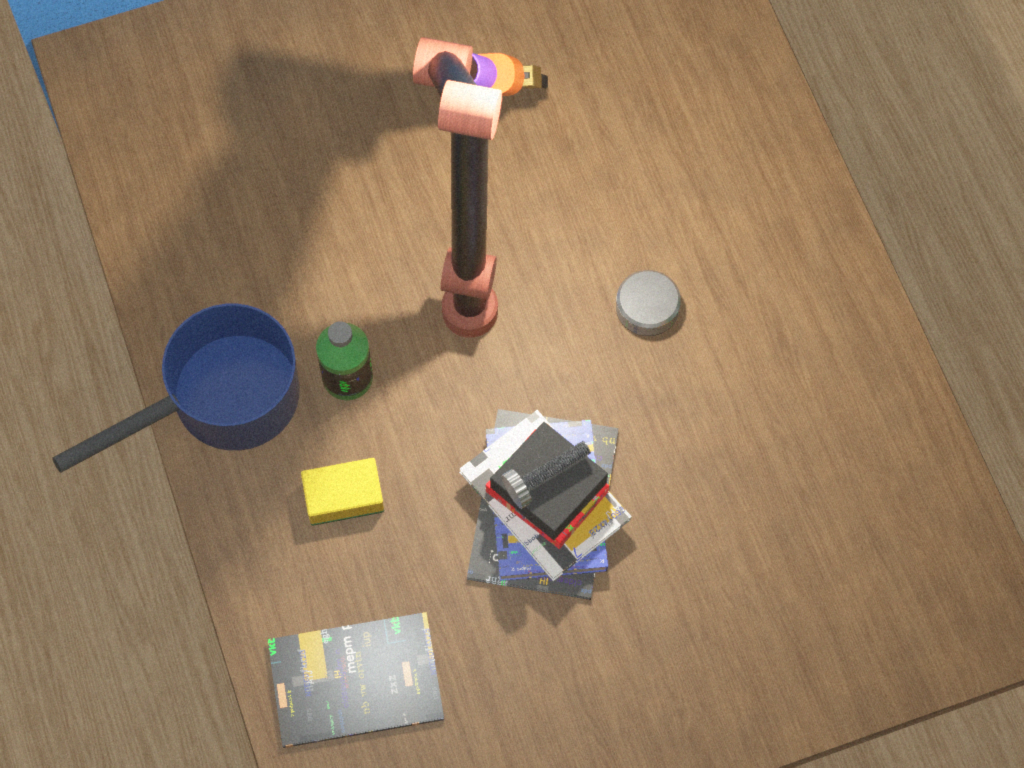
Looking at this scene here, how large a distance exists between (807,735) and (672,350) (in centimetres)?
54.0

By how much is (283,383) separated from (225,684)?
36.49 inches

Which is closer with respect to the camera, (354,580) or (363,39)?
(354,580)

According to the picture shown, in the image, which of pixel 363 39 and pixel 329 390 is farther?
pixel 363 39

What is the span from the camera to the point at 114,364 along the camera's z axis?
3.81 m

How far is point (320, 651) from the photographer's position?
2682mm

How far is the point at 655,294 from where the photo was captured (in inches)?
111.95

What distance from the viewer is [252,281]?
2887 millimetres

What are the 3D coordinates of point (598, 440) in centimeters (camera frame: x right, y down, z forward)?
(11.2, 7.3, 279.1)

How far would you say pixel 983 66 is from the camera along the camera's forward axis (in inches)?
159.33

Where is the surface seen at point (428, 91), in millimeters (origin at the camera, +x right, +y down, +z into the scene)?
(-117, -409, 3001)

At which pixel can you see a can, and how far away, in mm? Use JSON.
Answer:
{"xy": [648, 303], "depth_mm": 2839}

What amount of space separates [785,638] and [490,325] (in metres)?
0.56

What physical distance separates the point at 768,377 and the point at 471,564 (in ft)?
1.54

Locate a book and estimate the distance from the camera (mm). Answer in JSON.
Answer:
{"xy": [355, 680], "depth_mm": 2668}

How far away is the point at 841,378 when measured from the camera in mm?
2836

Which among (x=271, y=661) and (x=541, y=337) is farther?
(x=541, y=337)

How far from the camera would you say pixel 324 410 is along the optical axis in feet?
9.24

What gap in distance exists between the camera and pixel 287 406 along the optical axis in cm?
276.2
